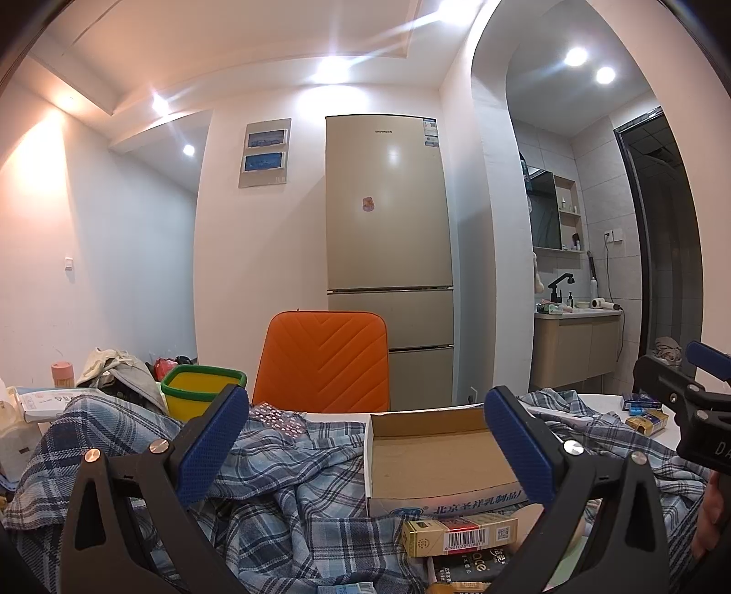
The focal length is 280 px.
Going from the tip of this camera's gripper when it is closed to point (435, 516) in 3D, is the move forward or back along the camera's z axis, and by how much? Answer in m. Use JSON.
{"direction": "forward", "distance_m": 0.076}

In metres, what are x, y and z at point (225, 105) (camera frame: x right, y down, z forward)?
(-1.035, -1.487, 1.512)

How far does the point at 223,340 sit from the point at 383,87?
6.732 feet

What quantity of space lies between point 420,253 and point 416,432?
84.7cm

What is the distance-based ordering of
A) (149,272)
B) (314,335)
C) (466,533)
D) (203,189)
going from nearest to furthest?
(466,533) < (314,335) < (203,189) < (149,272)

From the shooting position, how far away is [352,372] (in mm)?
672

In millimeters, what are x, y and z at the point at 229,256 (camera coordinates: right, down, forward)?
(-829, -302, 1576)

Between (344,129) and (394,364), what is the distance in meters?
1.053

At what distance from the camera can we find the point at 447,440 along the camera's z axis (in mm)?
369

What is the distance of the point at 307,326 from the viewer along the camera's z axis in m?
0.731

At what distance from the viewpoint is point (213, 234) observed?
156.2 cm

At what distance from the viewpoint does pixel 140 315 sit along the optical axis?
7.486 feet

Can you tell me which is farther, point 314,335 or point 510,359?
point 510,359

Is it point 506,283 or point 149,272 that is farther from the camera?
point 149,272

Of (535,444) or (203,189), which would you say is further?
(203,189)

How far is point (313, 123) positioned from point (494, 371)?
183.4cm

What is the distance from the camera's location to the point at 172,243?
2.774 meters

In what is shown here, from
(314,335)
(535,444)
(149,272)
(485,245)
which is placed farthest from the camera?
(149,272)

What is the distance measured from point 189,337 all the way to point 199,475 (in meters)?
3.738

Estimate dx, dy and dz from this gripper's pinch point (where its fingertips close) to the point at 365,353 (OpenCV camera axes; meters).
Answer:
(0.003, 0.082, 0.541)

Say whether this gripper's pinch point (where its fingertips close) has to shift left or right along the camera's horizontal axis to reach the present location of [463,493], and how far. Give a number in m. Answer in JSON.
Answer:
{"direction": "right", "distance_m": 0.093}

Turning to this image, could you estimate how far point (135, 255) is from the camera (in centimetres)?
216.4

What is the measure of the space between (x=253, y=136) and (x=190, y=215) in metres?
2.170

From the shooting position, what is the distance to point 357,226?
110.2 centimetres

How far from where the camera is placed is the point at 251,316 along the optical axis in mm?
1601

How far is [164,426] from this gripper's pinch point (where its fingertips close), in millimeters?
191

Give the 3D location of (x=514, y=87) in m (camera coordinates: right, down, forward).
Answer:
(1.033, -1.493, 1.284)
